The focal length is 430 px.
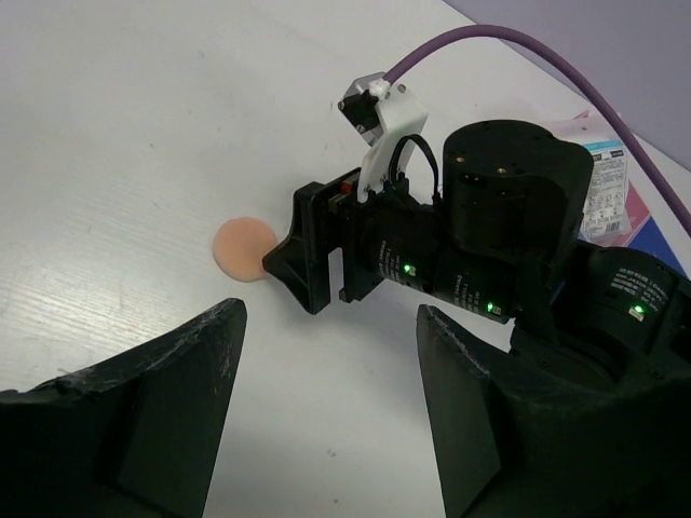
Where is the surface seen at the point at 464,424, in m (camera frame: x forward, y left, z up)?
(0.088, -0.025, -0.034)

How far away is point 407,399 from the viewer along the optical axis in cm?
42.7

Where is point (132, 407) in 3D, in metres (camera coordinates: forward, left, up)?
(0.074, 0.037, -0.025)

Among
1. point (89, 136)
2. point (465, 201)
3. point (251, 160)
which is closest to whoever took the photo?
point (465, 201)

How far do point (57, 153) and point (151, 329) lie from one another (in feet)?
0.533

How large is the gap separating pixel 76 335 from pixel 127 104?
205 mm

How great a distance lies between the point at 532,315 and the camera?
8.90 inches

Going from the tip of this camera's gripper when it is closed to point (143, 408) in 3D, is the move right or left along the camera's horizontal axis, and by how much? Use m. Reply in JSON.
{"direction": "left", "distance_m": 0.031}

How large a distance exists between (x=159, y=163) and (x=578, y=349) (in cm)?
35.2

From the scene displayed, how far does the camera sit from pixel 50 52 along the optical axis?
0.357 m

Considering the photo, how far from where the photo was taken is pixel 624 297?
0.218 meters

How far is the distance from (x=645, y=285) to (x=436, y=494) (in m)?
0.302

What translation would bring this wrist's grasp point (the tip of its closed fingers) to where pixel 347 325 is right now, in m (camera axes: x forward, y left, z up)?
(0.269, -0.008, -0.045)

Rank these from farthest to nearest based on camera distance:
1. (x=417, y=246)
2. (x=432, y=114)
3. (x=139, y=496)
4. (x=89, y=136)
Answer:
(x=432, y=114)
(x=89, y=136)
(x=417, y=246)
(x=139, y=496)

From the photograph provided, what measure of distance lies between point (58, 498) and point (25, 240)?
0.332 m

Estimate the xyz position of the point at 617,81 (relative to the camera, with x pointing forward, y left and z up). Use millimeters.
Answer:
(676, -437, 293)

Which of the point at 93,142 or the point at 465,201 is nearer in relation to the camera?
the point at 465,201

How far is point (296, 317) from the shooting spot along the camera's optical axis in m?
0.397

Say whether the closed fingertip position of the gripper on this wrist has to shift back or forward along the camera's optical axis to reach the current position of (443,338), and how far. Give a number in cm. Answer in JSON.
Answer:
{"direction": "back", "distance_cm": 4.1}

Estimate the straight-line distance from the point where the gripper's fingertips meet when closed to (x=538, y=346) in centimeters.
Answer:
13.2

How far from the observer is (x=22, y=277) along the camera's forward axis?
312 millimetres

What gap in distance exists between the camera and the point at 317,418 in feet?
1.260

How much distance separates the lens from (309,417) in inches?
14.99

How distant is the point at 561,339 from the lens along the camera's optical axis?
222mm

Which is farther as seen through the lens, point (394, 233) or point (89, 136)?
point (89, 136)

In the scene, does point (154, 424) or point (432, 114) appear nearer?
point (154, 424)

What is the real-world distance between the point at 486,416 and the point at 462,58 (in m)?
0.619
